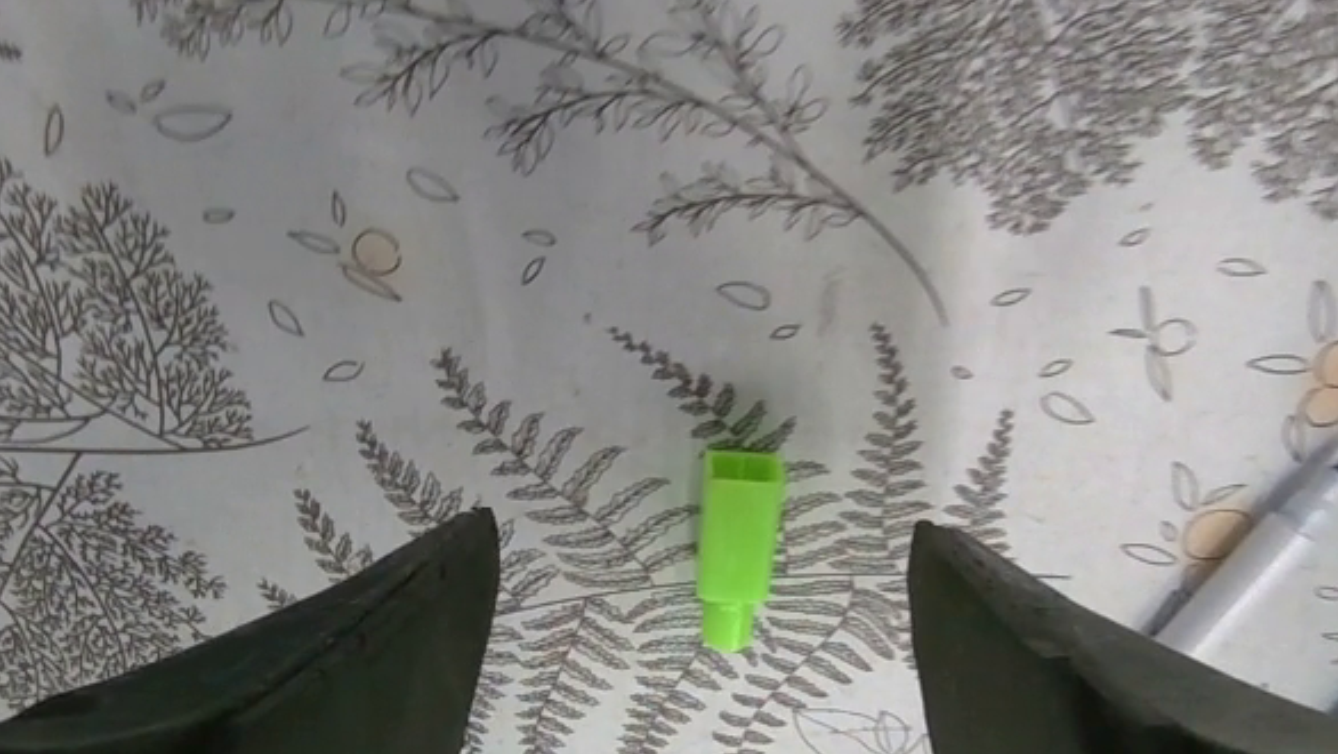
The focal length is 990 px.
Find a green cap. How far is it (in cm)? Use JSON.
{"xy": [740, 474], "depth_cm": 16.7}
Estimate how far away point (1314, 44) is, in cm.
14.7
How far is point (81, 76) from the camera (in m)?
0.14
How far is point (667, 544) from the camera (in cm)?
17.8
